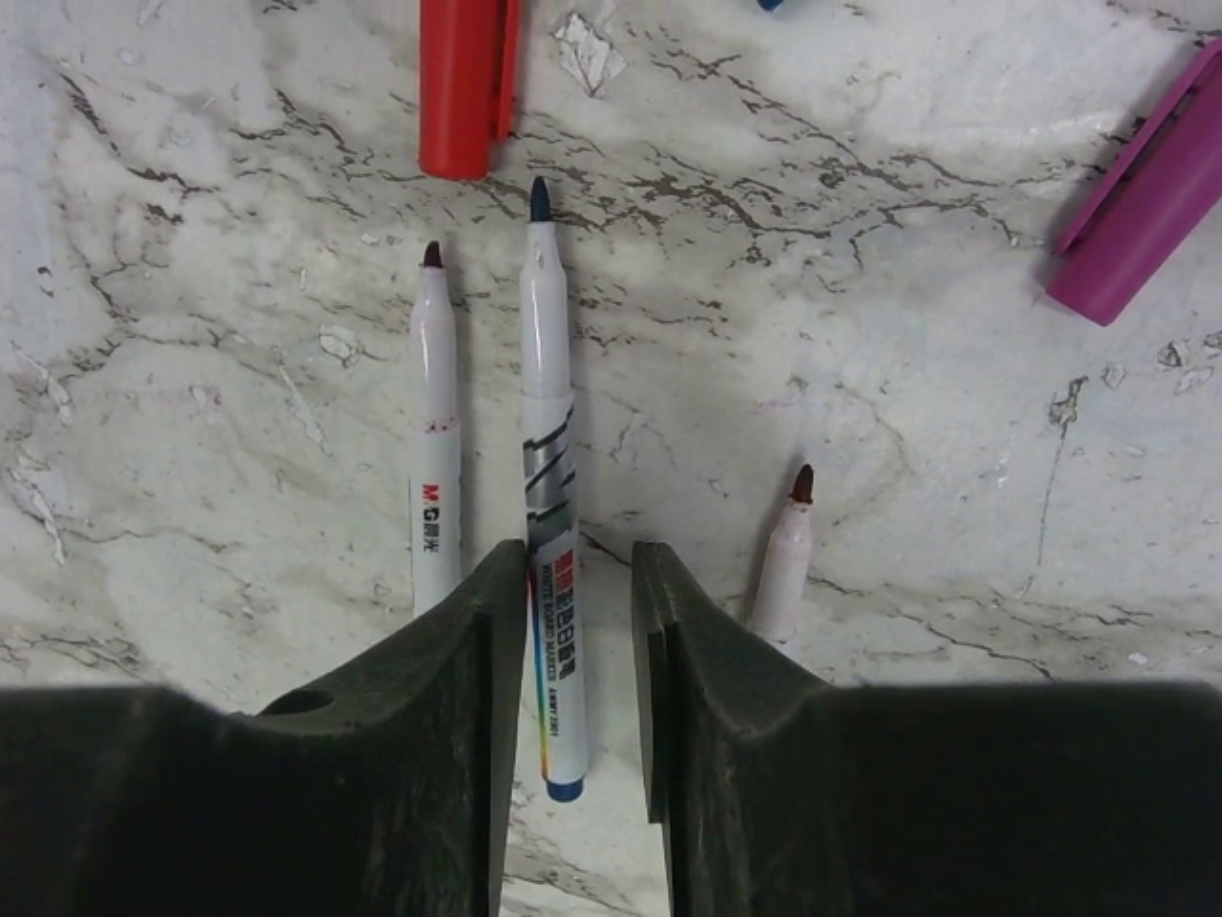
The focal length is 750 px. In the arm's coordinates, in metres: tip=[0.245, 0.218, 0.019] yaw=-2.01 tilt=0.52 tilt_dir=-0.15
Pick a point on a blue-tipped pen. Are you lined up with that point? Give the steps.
Blue-tipped pen: at (548, 480)
Going straight down, the gripper lands at: (580, 554)
Gap right in the image ~ -0.005 m
Gap up in the image ~ 0.018 m
Image right, in the arm's axes = (cos(yaw), sin(yaw)) = (cos(-2.01), sin(-2.01)) = (-0.425, -0.905)
Image up, in the arm's axes = (-sin(yaw), cos(yaw)) = (0.905, -0.425)
Move = gap right * image right + gap up * image up = -0.005 * (-0.425, -0.905) + 0.018 * (0.905, -0.425) = (0.018, -0.003) m
Target = tip + move = (0.245, 0.218) + (0.018, -0.003) = (0.263, 0.215) m
Length of the move = sqrt(0.018**2 + (-0.003)**2) = 0.018 m
Lined up (within 0.02 m)? 0.018 < 0.02, so yes
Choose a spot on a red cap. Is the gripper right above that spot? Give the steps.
Red cap: at (468, 79)
Going straight down, the gripper lands at: (580, 554)
Gap right in the image ~ -0.014 m
Gap up in the image ~ 0.084 m
Image right, in the arm's axes = (cos(yaw), sin(yaw)) = (cos(-2.01), sin(-2.01)) = (-0.425, -0.905)
Image up, in the arm's axes = (-sin(yaw), cos(yaw)) = (0.905, -0.425)
Move = gap right * image right + gap up * image up = -0.014 * (-0.425, -0.905) + 0.084 * (0.905, -0.425) = (0.082, -0.023) m
Target = tip + move = (0.245, 0.218) + (0.082, -0.023) = (0.327, 0.195) m
Length of the move = sqrt(0.082**2 + (-0.023)**2) = 0.085 m
Lined up (within 0.02 m)? 0.085 >= 0.02, so no
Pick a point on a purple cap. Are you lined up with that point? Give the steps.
Purple cap: at (1146, 191)
Going straight down, the gripper lands at: (580, 554)
Gap right in the image ~ 0.085 m
Gap up in the image ~ 0.069 m
Image right, in the arm's axes = (cos(yaw), sin(yaw)) = (cos(-2.01), sin(-2.01)) = (-0.425, -0.905)
Image up, in the arm's axes = (-sin(yaw), cos(yaw)) = (0.905, -0.425)
Move = gap right * image right + gap up * image up = 0.085 * (-0.425, -0.905) + 0.069 * (0.905, -0.425) = (0.026, -0.106) m
Target = tip + move = (0.245, 0.218) + (0.026, -0.106) = (0.271, 0.112) m
Length of the move = sqrt(0.026**2 + (-0.106)**2) = 0.109 m
Lined up (within 0.02 m)? 0.109 >= 0.02, so no
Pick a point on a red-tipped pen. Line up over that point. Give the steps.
Red-tipped pen: at (436, 449)
Going straight down, the gripper lands at: (580, 554)
Gap right in the image ~ -0.027 m
Gap up in the image ~ 0.022 m
Image right, in the arm's axes = (cos(yaw), sin(yaw)) = (cos(-2.01), sin(-2.01)) = (-0.425, -0.905)
Image up, in the arm's axes = (-sin(yaw), cos(yaw)) = (0.905, -0.425)
Move = gap right * image right + gap up * image up = -0.027 * (-0.425, -0.905) + 0.022 * (0.905, -0.425) = (0.031, 0.015) m
Target = tip + move = (0.245, 0.218) + (0.031, 0.015) = (0.276, 0.233) m
Length of the move = sqrt(0.031**2 + 0.015**2) = 0.034 m
Lined up to begin with (within 0.02 m)? 0.034 >= 0.02, so no
